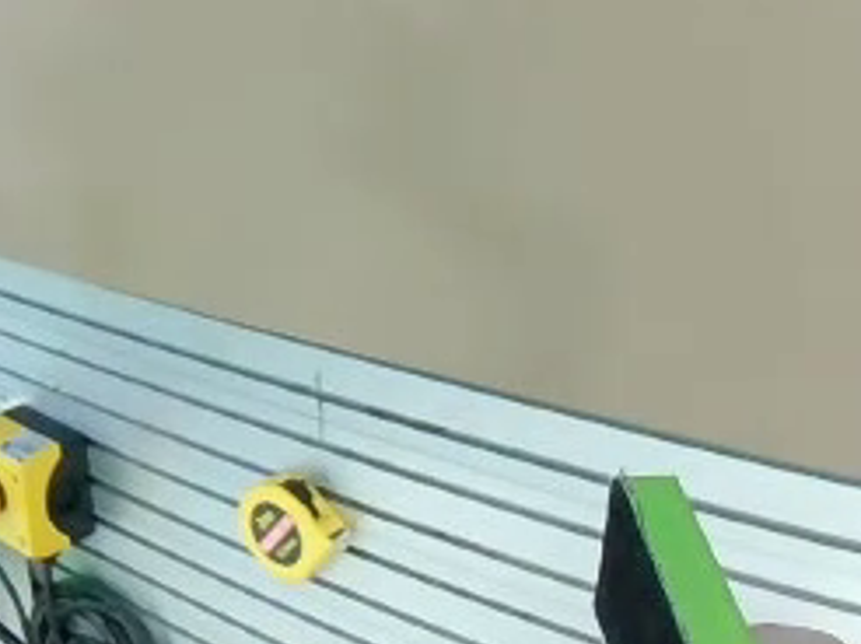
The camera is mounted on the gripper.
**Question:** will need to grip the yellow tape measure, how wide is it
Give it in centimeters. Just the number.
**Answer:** 5.9

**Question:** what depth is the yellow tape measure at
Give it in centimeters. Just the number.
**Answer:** 68.3

